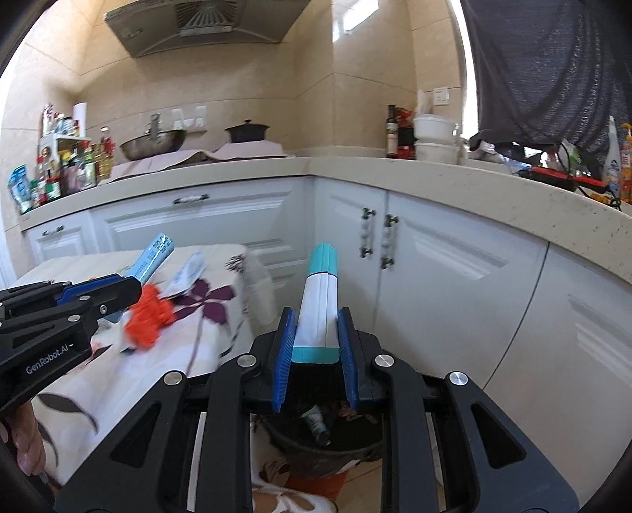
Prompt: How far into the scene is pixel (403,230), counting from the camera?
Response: Around 458 millimeters.

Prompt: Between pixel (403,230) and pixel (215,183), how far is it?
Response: The distance is about 569 millimeters.

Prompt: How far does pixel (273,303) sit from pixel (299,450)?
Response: Straight line: 407 millimeters.

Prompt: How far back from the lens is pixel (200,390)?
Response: It's 67 millimeters away.

